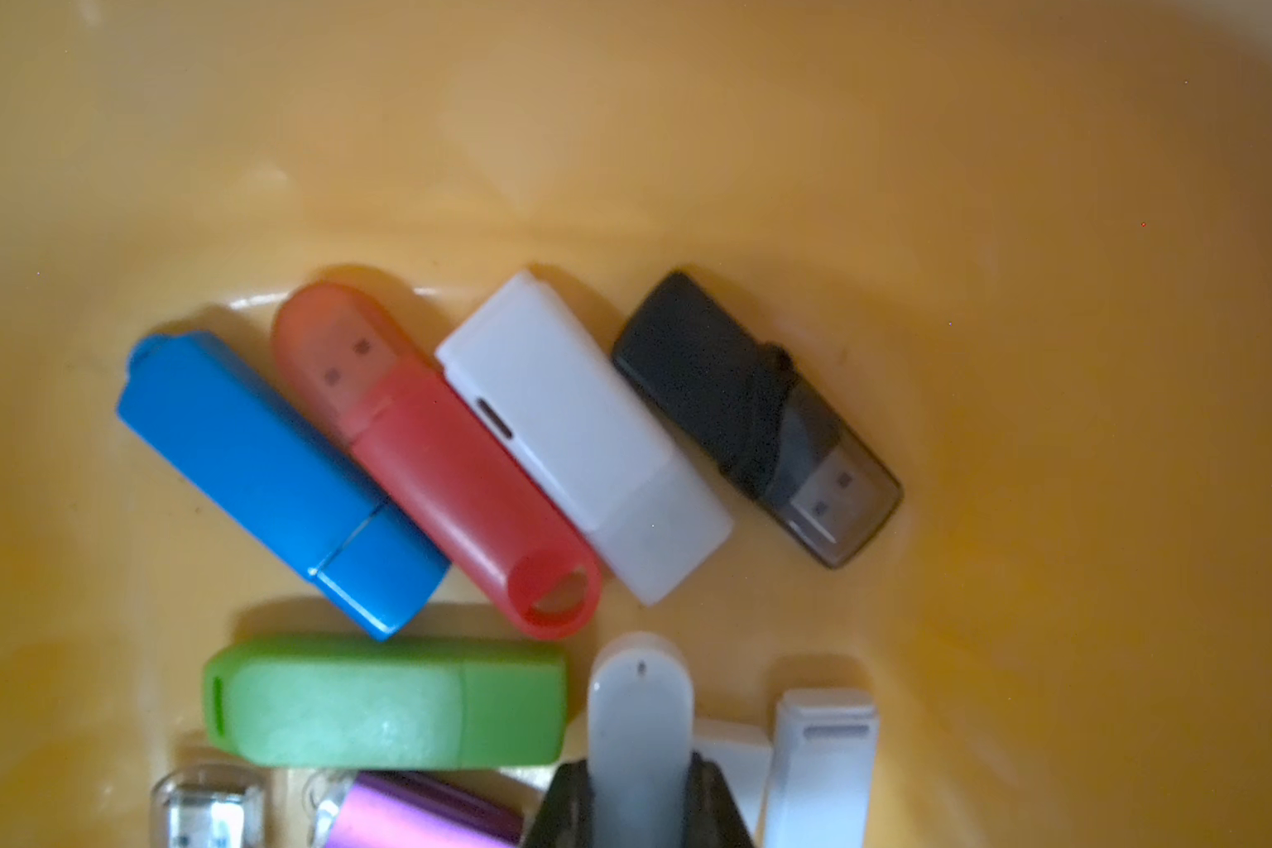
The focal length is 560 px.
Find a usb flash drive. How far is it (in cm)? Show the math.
Position in the image: (717, 380)
Endpoints: (643, 302), (875, 532)
Apparent size = √((875 - 643)² + (532 - 302)²) = 327 px
Actual size ≈ 5.2 cm
Depth = focal length · actual size / apparent size = 560 · 5.2 / 327 = 8.9 cm
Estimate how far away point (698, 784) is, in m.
0.085
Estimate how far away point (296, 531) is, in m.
0.081
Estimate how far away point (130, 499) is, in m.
0.085
